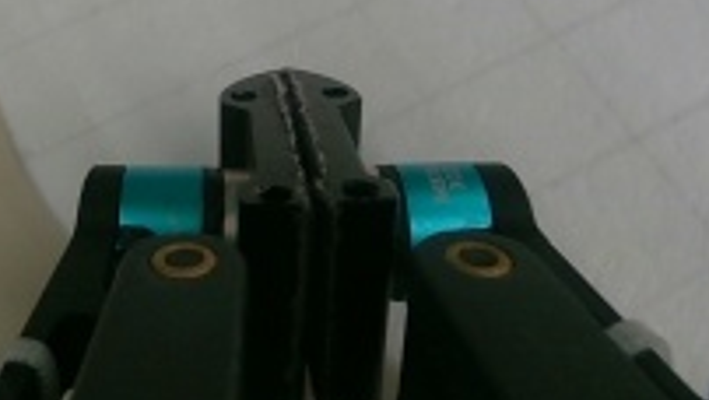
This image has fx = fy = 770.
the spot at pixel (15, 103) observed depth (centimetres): 11.0
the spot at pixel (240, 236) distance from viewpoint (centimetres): 7.6
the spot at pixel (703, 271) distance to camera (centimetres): 11.4
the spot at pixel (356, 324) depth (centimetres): 7.9
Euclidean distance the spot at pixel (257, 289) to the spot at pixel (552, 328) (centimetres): 2.7
